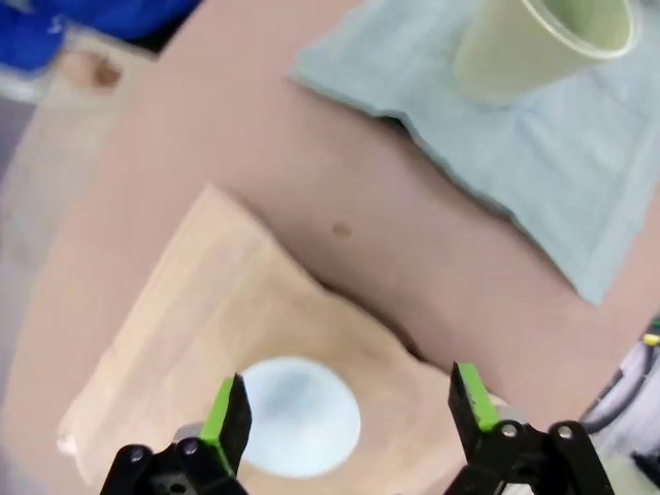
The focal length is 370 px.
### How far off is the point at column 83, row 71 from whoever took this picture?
117.1 cm

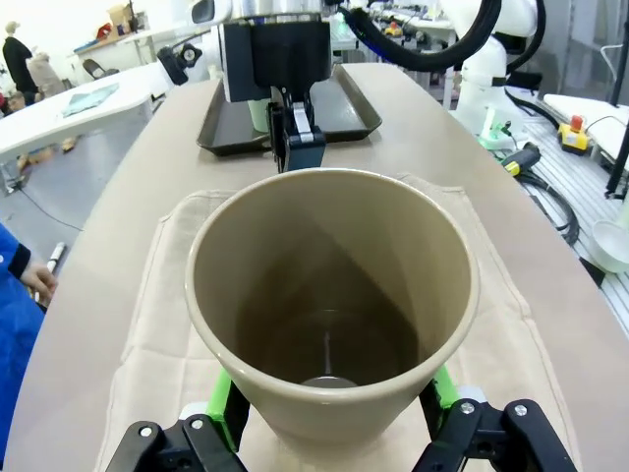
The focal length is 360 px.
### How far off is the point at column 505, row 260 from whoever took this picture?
33.3 cm

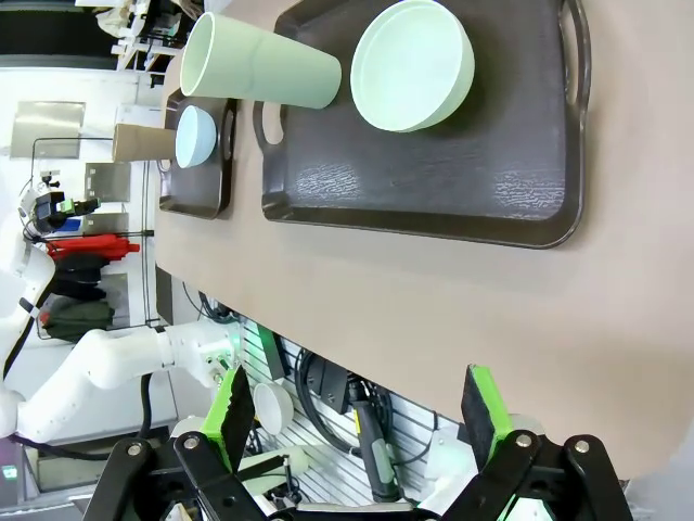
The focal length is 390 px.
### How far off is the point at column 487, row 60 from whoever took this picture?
27.7 cm

